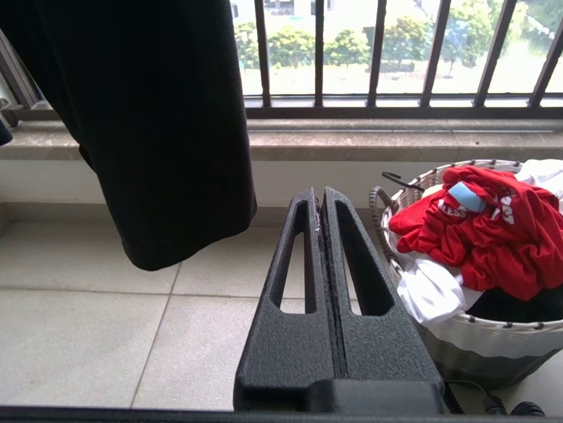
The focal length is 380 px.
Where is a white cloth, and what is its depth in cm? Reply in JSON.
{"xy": [437, 298], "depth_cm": 49.8}
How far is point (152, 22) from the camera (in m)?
0.259
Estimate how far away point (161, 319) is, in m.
0.884
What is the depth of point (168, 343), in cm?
84.0
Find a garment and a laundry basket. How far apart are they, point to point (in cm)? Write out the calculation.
Garment: pixel (488, 227), depth ≈ 50.3 cm
Laundry basket: pixel (488, 353), depth ≈ 54.8 cm
Offset in the image plane ≈ 18.6 cm
Depth offset = 54.8 - 50.3 = 4.5 cm
Total distance = sqrt(offset in the image plane^2 + depth offset^2) = sqrt(18.6^2 + 4.5^2) = 19.1 cm
